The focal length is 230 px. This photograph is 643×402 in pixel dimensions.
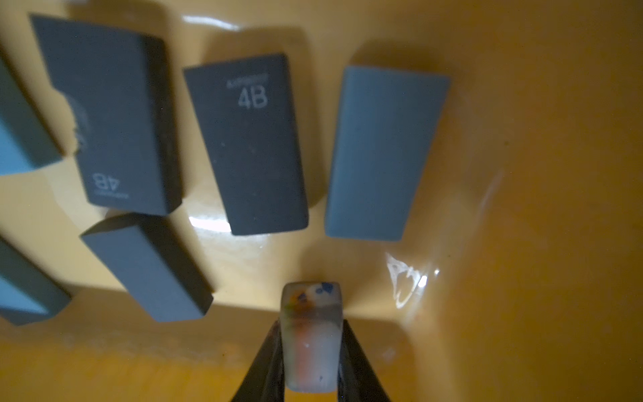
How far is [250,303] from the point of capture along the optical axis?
0.098m

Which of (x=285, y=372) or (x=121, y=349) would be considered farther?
(x=121, y=349)

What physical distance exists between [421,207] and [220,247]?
0.238 ft

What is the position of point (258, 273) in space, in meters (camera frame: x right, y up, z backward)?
(-0.022, -0.026, -0.090)

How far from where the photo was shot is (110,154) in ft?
0.198

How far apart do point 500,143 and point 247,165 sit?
0.233 ft

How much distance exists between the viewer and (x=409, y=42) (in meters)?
0.054

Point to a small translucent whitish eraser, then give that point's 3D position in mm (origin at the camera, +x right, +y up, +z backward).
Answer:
[311,333], at (0, -40, -74)

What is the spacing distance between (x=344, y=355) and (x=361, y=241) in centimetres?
3.7

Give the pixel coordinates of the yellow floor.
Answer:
(522, 139)

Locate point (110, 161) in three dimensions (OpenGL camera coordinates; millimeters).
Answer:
(-55, 11, -61)

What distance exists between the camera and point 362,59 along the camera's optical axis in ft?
0.180

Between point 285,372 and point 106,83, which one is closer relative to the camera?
point 106,83

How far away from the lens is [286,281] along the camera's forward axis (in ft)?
0.303

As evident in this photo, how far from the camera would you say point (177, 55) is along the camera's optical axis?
5.6cm

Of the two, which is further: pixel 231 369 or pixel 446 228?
pixel 231 369

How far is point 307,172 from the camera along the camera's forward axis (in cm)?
7.1

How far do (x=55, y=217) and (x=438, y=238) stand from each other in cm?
13.6

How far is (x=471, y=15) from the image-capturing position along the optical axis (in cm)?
5.2
